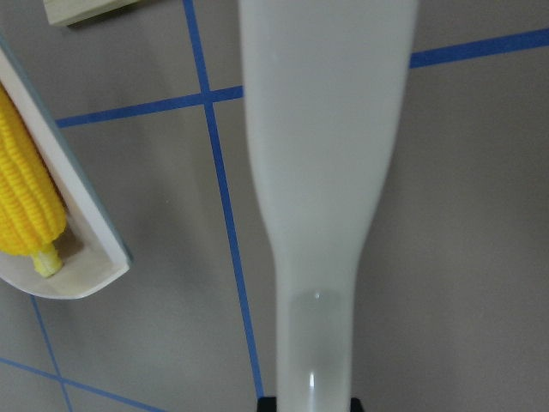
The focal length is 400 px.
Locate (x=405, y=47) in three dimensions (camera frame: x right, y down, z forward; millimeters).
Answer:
(44, -53, 133)

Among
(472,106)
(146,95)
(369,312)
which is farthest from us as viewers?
(146,95)

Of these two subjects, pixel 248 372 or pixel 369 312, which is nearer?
pixel 369 312

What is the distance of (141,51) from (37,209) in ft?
0.620

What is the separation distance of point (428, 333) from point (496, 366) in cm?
5.4

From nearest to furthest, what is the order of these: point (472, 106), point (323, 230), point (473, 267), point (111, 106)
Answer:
point (323, 230) → point (472, 106) → point (473, 267) → point (111, 106)

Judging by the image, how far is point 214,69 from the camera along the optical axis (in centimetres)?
35.0

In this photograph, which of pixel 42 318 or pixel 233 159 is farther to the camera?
pixel 42 318

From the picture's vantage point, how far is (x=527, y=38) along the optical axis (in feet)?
0.796

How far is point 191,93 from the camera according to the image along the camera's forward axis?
368 mm

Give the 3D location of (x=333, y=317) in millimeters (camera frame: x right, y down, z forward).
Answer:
(20, 40, 140)

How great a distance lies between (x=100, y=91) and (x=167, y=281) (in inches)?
8.72

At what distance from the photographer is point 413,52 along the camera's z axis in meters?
0.274

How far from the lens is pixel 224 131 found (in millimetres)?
364

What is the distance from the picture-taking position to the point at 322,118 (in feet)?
0.385

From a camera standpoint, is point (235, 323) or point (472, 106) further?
point (235, 323)

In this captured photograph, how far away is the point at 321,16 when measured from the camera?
107 millimetres

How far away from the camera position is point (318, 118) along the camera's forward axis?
0.385ft

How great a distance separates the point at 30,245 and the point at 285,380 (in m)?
0.232

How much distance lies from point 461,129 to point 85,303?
0.520 meters

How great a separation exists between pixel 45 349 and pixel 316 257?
0.679m

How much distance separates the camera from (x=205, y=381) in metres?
0.481

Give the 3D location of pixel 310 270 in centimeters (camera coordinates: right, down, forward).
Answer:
(1.2, 2.3, 13.7)
